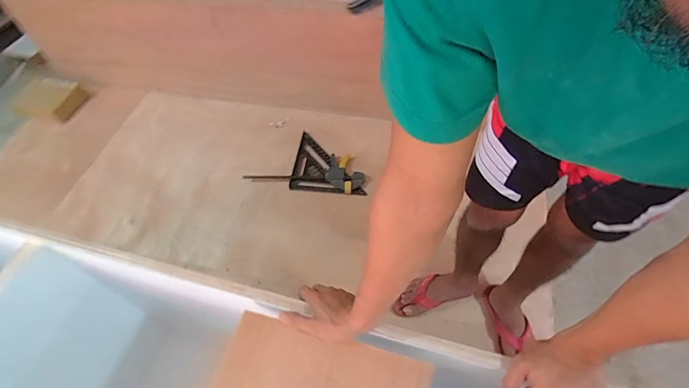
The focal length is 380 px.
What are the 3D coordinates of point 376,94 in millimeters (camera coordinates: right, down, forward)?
(134, -422, 1626)

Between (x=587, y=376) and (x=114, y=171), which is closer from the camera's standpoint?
(x=587, y=376)

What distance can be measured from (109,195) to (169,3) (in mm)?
776

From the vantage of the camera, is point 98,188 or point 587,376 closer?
point 587,376

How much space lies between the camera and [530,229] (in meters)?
1.179

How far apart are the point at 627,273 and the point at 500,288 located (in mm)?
901

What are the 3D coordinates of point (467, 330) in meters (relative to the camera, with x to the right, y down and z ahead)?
(0.377, 0.417, 1.177)

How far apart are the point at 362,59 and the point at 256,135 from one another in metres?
0.567

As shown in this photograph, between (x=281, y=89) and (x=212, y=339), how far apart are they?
1039 mm

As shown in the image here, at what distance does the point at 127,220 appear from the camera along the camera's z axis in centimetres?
150.3

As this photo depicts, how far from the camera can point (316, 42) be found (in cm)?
153.3

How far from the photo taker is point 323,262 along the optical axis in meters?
1.325

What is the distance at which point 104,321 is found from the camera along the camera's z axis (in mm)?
942

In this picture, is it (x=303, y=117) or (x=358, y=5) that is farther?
(x=303, y=117)

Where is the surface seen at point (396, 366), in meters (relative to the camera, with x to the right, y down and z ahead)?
(0.076, 0.250, 0.557)

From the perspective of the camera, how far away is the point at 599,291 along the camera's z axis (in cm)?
164.2

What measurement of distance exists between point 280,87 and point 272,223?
0.622 metres

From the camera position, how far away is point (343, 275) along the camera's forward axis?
125.0 cm

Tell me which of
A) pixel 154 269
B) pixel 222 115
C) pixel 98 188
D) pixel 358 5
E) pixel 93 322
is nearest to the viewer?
pixel 154 269

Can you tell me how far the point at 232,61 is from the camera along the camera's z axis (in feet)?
5.183

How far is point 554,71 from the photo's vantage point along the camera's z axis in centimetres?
27.3

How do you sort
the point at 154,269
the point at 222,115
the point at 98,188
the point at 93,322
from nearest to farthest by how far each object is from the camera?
1. the point at 154,269
2. the point at 93,322
3. the point at 98,188
4. the point at 222,115

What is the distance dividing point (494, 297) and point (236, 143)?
121.4cm
